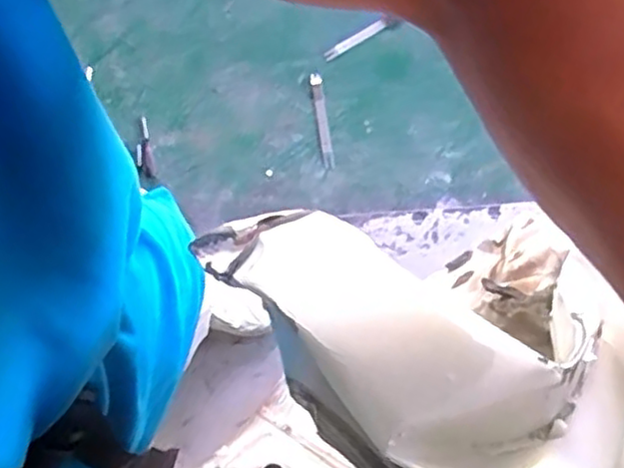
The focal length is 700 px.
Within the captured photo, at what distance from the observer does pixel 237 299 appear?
131.7 centimetres

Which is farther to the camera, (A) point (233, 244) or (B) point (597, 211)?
(A) point (233, 244)

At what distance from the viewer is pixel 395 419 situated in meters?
0.316

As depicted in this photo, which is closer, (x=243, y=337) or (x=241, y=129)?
(x=243, y=337)

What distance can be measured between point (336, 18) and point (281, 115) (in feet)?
0.886

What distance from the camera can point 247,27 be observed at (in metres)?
1.667

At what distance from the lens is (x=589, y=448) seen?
324 millimetres

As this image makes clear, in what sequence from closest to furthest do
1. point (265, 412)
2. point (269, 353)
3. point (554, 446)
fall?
point (554, 446) → point (265, 412) → point (269, 353)

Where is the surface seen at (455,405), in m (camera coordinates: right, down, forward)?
(0.064, 0.076, 0.309)

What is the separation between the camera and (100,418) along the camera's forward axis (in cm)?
44.6

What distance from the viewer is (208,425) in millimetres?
1397

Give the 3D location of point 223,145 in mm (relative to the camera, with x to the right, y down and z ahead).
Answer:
(-211, -212, 1669)

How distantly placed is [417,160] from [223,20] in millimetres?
572

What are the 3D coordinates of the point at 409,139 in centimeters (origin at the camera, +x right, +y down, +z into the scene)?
(23.7, -22.9, 168.0)

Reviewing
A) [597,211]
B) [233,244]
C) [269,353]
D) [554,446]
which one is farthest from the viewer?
[269,353]

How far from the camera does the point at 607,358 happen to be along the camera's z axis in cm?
34.5

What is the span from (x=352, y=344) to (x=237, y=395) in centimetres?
112.2

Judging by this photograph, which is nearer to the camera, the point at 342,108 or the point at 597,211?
the point at 597,211

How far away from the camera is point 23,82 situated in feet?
0.785

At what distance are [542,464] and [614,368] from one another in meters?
0.061

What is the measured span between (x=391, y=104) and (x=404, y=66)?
106 mm

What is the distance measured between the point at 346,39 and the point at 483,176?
0.453m

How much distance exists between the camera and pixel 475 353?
30.8 centimetres
